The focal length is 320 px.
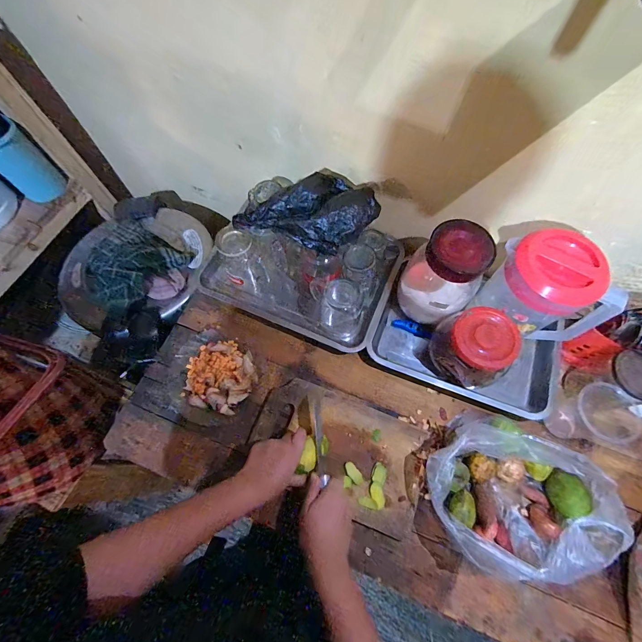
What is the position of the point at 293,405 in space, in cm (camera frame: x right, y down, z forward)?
(-5.2, 15.8, 59.9)

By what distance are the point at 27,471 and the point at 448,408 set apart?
29.36 inches

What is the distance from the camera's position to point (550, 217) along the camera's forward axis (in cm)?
51.0

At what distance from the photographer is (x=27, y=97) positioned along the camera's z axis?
0.746 m

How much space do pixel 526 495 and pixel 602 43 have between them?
2.032 feet

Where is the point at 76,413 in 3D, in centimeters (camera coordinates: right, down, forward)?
(-46.5, 17.6, 61.3)

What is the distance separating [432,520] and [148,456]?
503 millimetres

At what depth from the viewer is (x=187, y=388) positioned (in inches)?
23.83

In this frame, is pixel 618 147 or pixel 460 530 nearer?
pixel 618 147

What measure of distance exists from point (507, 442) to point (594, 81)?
1.592 ft

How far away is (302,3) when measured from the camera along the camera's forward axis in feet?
1.377

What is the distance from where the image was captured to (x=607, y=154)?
0.416 meters

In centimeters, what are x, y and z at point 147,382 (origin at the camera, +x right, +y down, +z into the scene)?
(-32.8, 11.7, 61.1)

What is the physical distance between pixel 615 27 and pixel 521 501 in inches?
25.11

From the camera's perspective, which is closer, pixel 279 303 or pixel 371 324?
pixel 371 324

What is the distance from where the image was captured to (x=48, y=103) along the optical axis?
0.789 metres

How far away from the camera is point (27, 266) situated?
2.881 ft

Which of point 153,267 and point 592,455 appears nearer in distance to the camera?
point 592,455

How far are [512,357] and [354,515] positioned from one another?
357 millimetres

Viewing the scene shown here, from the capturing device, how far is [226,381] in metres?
0.585

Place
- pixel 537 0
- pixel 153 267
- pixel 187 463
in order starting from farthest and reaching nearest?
pixel 153 267 → pixel 187 463 → pixel 537 0

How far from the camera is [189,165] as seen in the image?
87.7 cm

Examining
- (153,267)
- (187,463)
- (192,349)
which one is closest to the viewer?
(187,463)
